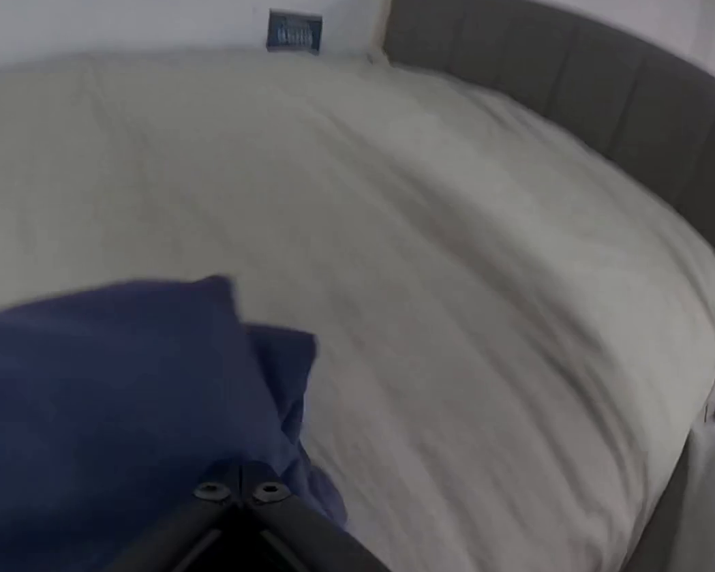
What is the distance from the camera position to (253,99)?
1.441 feet

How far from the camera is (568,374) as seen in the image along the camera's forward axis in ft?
0.731

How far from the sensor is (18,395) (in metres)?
0.090

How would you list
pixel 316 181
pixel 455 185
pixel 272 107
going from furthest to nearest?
pixel 272 107 > pixel 455 185 > pixel 316 181

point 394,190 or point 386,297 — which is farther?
point 394,190

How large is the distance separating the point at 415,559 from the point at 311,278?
0.488 feet

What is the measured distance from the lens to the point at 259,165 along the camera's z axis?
0.301 meters

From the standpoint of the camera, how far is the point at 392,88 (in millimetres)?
666

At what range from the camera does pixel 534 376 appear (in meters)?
0.213

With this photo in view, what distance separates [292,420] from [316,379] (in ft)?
0.094

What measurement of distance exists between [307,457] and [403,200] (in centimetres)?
23.4

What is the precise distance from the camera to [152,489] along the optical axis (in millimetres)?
98

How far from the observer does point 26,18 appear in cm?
56.1

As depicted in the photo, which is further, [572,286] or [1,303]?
[572,286]

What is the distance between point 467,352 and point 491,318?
1.60 inches

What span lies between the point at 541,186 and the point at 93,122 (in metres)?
0.525

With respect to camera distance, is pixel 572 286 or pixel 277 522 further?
pixel 572 286

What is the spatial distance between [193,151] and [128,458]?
10.33 inches

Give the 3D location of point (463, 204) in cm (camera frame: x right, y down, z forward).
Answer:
(10.0, -7.3, 35.3)

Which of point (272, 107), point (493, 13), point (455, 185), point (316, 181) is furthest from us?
point (493, 13)

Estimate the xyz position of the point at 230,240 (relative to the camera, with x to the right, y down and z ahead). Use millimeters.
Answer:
(-74, -27, 218)

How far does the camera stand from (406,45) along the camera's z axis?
100.7cm

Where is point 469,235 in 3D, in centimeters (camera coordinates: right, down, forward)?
(9.2, -4.0, 31.2)
